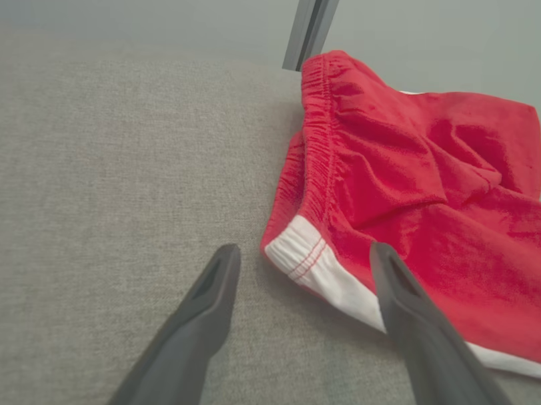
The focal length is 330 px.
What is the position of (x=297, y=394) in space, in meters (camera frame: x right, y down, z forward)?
(0.010, 0.072, 0.117)

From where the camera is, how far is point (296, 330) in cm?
13.3

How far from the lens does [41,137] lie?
0.583 ft

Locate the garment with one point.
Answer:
(464, 202)

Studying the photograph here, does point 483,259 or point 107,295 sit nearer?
point 107,295

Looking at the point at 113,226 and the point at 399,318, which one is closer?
the point at 399,318

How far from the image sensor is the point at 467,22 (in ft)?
2.032

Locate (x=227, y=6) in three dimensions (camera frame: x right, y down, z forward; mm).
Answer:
(-65, -302, 535)

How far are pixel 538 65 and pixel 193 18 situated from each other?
0.770 meters

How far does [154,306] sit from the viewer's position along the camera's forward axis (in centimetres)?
12.8

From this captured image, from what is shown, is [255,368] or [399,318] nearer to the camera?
[399,318]

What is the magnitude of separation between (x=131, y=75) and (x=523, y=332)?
0.288 metres

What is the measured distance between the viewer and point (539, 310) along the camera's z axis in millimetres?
150

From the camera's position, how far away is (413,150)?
17.4cm

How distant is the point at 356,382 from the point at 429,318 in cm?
7.4

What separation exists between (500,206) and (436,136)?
71mm

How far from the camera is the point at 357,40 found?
61.8 cm

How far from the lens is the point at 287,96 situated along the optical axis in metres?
0.283
